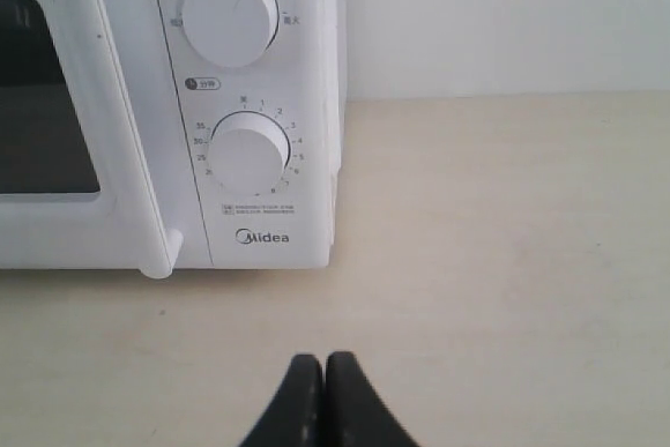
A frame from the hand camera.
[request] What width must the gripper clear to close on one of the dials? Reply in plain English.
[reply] Maybe 4.3cm.
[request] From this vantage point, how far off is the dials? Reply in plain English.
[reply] Around 31.8cm.
